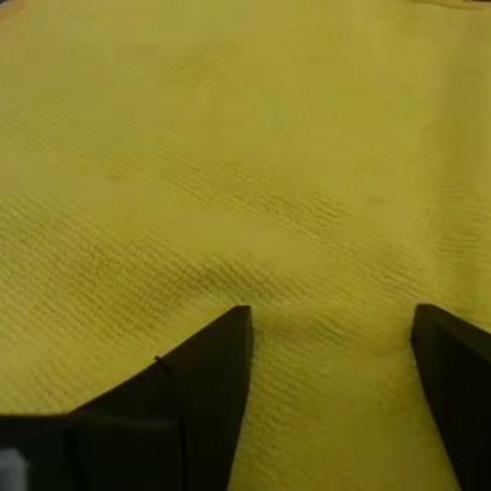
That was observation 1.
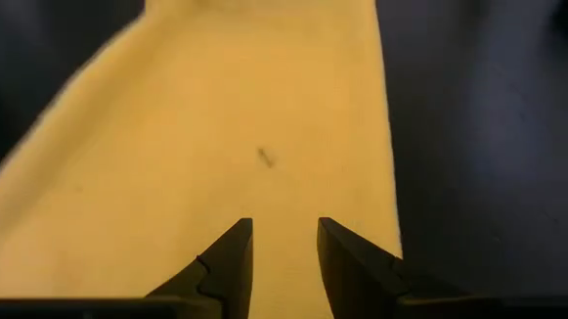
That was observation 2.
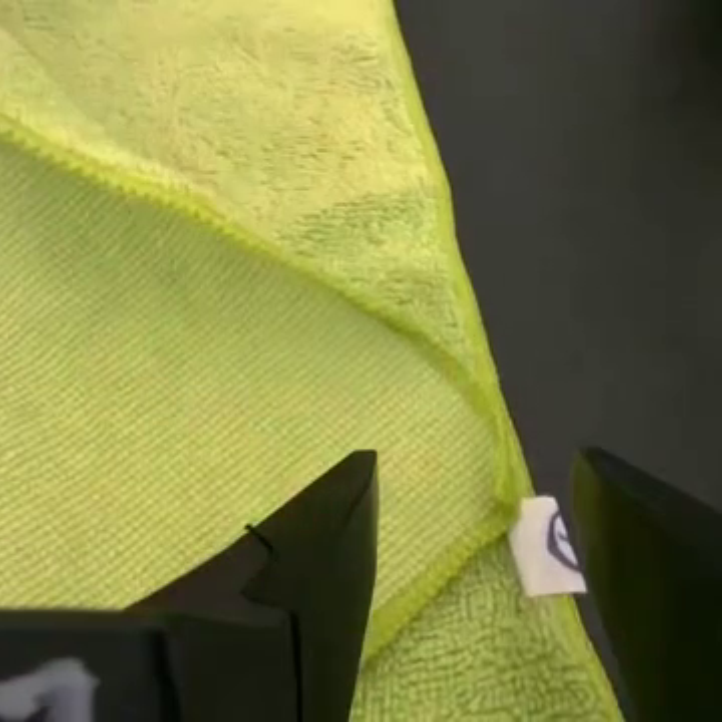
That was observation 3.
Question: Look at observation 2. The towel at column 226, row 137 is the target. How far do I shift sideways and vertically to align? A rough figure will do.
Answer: Left 1 in, up 1 in.

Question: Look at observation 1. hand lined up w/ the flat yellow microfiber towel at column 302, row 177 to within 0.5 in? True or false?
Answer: False.

